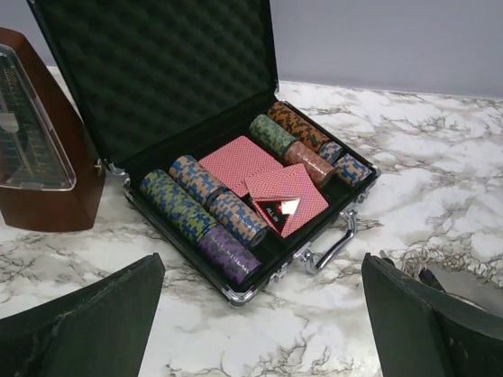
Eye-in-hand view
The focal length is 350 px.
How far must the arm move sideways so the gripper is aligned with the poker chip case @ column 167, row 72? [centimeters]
12.9 left
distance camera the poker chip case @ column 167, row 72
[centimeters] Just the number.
43.5
